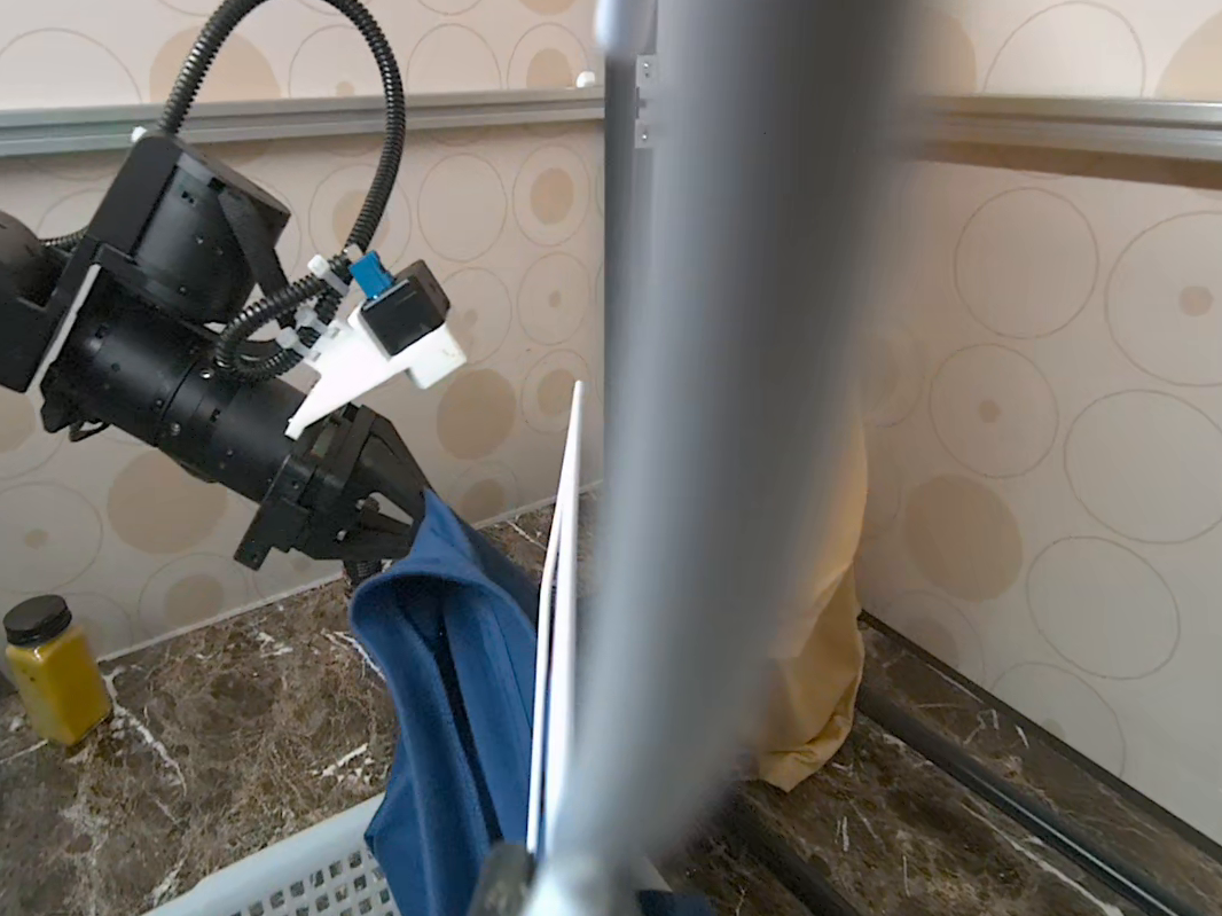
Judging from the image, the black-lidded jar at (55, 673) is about 11.4 cm long.
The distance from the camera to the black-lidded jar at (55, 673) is 58.7 cm.
